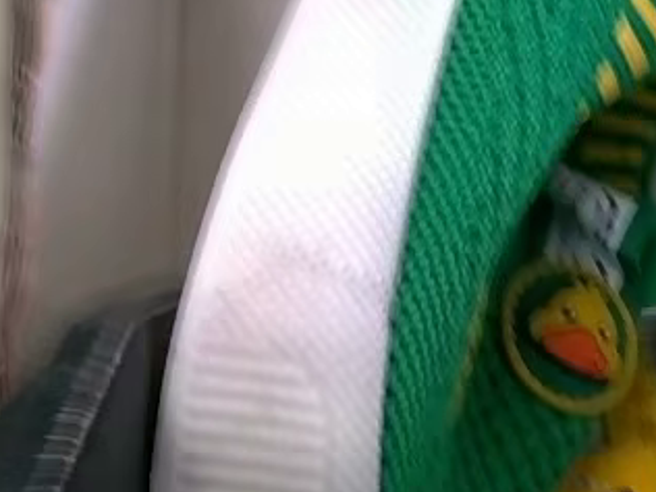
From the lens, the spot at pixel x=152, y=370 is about 8.2 cm away.
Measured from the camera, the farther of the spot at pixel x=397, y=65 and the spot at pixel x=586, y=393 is the spot at pixel x=586, y=393.
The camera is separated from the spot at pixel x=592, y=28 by 10.4 cm.
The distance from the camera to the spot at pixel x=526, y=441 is 10.9 cm.
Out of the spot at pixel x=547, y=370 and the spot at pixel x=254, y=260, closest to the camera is the spot at pixel x=254, y=260.
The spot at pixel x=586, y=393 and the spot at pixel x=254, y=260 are 5.8 cm apart.
